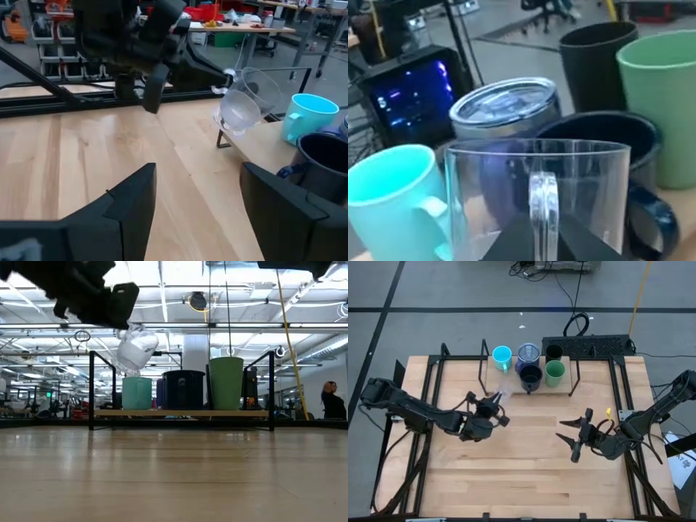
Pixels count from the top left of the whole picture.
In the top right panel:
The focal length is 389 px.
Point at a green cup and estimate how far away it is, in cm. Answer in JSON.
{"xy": [676, 99], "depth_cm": 28.8}
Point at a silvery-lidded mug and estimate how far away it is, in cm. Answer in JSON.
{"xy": [505, 109], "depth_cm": 33.6}
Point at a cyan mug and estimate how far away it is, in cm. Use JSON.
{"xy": [396, 224], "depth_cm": 29.0}
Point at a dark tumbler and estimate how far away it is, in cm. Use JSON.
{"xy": [597, 59], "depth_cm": 34.3}
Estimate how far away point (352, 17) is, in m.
2.480
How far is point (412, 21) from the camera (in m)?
2.848
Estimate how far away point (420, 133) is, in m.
2.347
